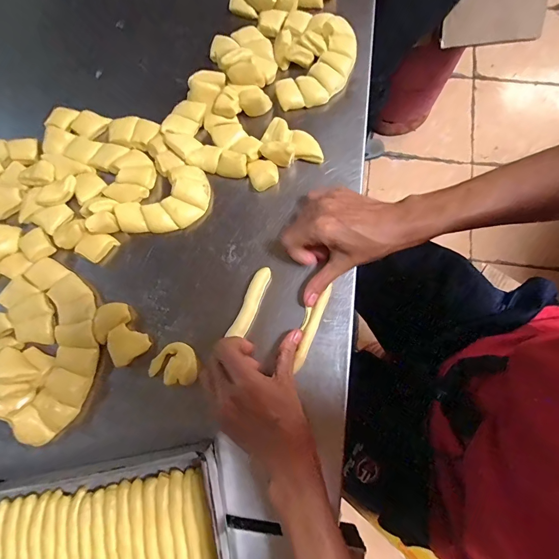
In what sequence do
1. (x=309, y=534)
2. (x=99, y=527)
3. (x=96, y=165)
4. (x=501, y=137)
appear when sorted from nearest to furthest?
(x=309, y=534) < (x=99, y=527) < (x=96, y=165) < (x=501, y=137)

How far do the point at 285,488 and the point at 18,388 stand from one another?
29.9 cm

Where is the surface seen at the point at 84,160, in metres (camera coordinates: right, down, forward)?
(-0.252, -0.155, 0.436)

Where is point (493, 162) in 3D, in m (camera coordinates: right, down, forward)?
(0.845, -0.463, 1.328)

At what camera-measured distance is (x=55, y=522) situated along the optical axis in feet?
1.102

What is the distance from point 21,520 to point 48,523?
0.029 meters

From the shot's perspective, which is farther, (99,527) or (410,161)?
(410,161)

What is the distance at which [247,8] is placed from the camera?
480 mm

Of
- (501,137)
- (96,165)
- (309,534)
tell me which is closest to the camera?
(309,534)

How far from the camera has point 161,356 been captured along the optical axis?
1.245ft

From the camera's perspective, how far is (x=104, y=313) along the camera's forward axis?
386 millimetres

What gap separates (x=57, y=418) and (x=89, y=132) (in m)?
0.355

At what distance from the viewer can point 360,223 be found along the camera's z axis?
348mm

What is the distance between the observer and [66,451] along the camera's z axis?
360mm

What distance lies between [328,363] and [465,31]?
927mm

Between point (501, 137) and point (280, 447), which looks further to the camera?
point (501, 137)

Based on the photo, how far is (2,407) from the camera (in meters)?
0.360

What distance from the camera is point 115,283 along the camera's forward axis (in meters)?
0.408

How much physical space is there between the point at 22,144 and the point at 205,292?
0.321 m

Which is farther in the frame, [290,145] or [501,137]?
[501,137]

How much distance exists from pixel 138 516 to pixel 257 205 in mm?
358

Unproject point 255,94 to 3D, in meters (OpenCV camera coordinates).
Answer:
(-0.030, -0.235, 0.428)

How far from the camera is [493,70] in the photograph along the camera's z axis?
146.9cm
